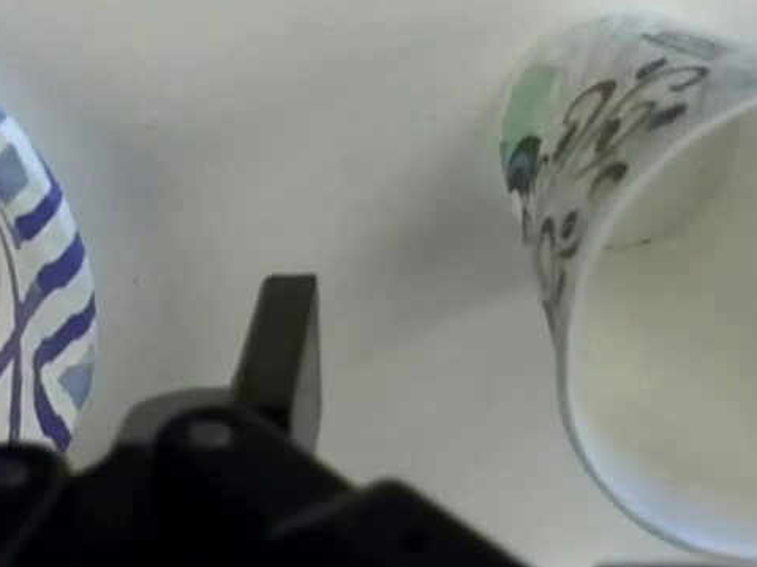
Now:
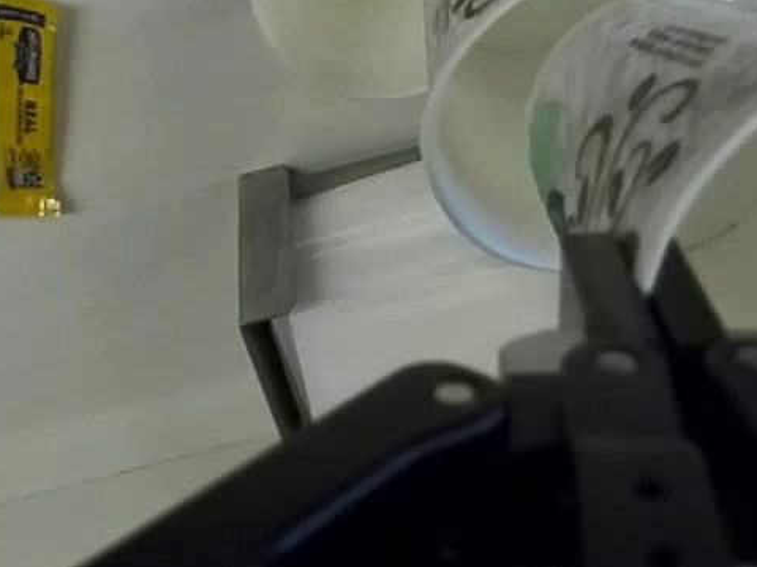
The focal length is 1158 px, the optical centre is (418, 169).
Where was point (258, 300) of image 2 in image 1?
out of view
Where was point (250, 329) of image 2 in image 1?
out of view
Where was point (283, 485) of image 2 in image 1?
on the gripper
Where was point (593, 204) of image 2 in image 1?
moved
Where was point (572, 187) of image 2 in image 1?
moved
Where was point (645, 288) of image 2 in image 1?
on the gripper
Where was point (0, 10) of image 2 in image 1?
out of view
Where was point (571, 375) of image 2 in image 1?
on the gripper
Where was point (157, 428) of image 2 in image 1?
out of view
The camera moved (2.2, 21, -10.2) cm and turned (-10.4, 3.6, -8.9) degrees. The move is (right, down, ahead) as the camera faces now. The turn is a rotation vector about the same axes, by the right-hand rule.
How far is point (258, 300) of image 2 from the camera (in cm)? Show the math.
Match in image 1: out of view, so can't triangulate
Depth by eye ≈ 47.5 cm
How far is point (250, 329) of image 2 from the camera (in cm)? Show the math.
Match in image 1: out of view, so can't triangulate
Depth by eye ≈ 46.5 cm
